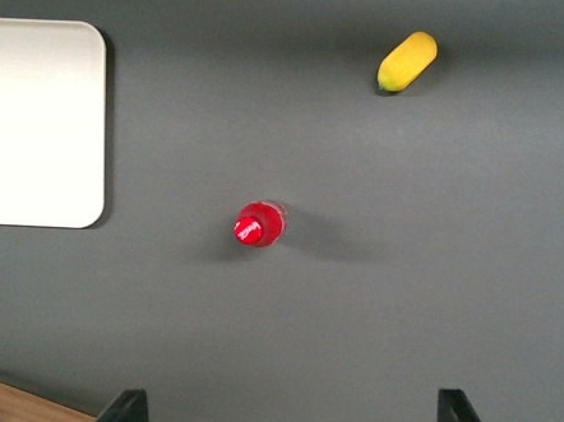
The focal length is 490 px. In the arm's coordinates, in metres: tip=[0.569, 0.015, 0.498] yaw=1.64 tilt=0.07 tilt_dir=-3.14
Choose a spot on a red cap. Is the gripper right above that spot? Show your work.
Red cap: pixel (249, 230)
Going straight down, the gripper lands at: (312, 246)
Gap right in the picture ≈ -0.057 m
Gap up in the picture ≈ 0.035 m
Picture right, in the arm's axes = (cos(yaw), sin(yaw)) = (cos(1.64), sin(1.64)) = (-0.069, 0.998)
Picture up, in the arm's axes = (-sin(yaw), cos(yaw)) = (-0.998, -0.069)
Move = gap right * picture right + gap up * picture up = -0.057 * (-0.069, 0.998) + 0.035 * (-0.998, -0.069) = (-0.031, -0.059) m
New position = tip + move = (0.569, 0.015) + (-0.031, -0.059) = (0.538, -0.044) m
Length of the move = sqrt((-0.031)^2 + (-0.059)^2) = 0.067 m
Lined up (within 0.02 m)? 0.067 >= 0.02, so no
